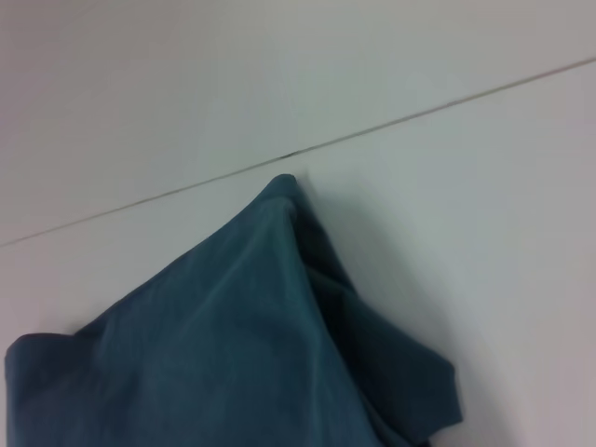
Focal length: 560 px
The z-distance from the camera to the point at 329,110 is 391 mm.
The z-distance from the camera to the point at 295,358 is 278 mm.
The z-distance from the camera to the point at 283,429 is 266 mm.
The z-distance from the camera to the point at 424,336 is 294 mm.
